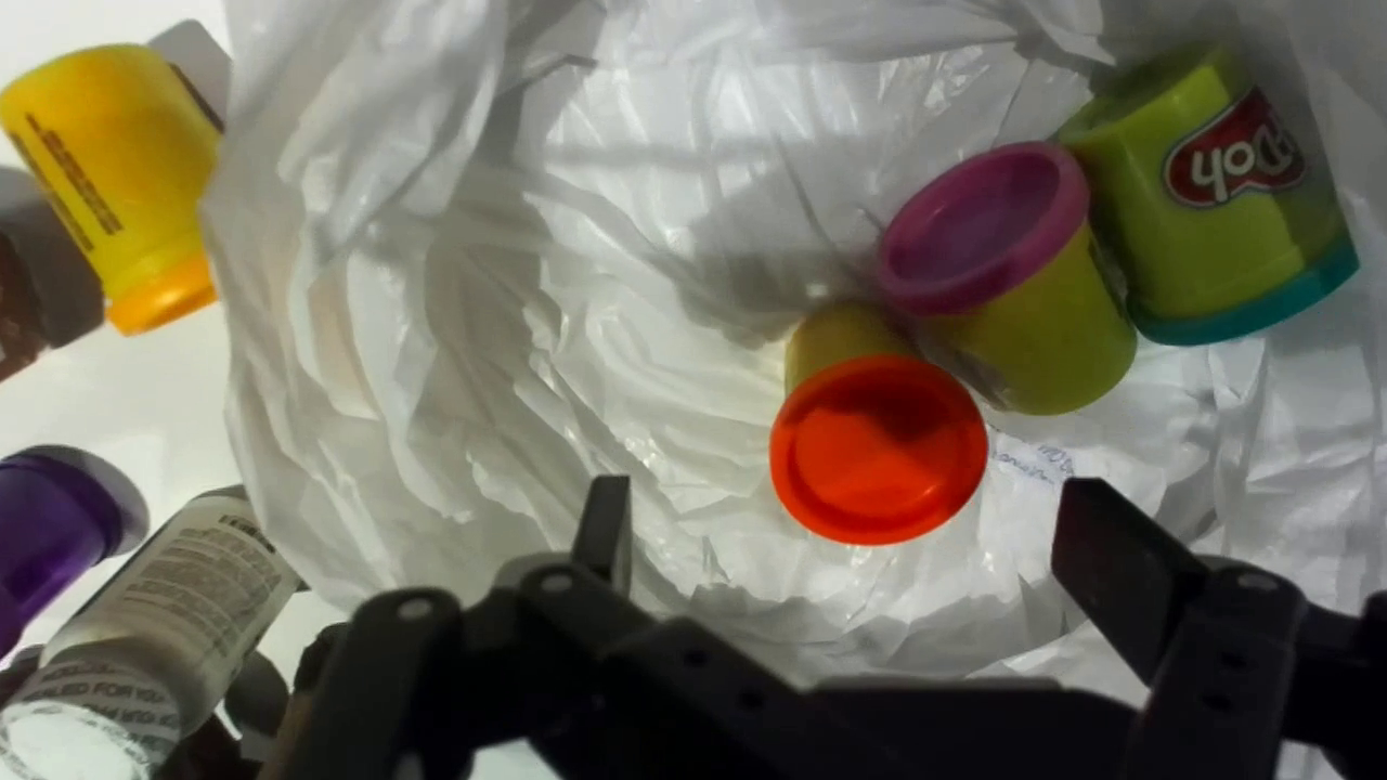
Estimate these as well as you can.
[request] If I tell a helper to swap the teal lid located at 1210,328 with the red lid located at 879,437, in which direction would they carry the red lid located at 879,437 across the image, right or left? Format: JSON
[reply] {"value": "right"}
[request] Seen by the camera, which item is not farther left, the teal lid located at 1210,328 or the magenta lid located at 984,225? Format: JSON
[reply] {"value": "the teal lid"}
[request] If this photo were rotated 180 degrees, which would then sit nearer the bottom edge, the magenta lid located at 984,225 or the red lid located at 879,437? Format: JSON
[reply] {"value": "the magenta lid"}
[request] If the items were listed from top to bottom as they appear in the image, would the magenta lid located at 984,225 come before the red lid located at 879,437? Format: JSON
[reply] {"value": "yes"}
